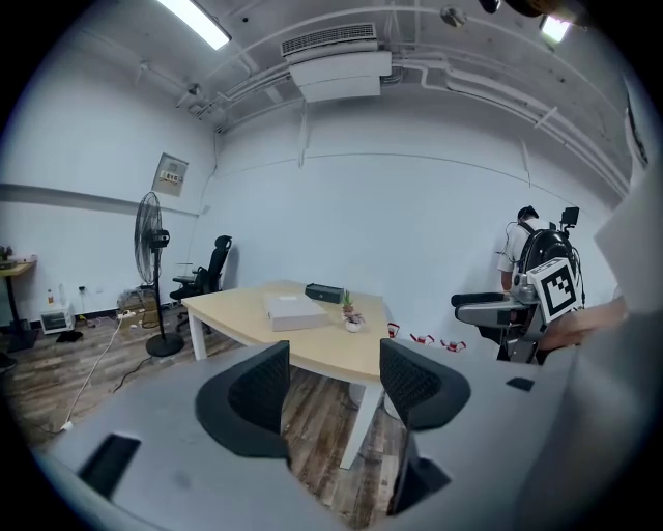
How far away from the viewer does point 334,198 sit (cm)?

147.1 cm

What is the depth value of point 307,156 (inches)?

60.9 in

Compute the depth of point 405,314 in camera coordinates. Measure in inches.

51.5 in

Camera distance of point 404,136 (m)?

1.263 m

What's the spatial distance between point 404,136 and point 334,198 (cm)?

101.2 cm

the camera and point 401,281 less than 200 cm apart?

yes

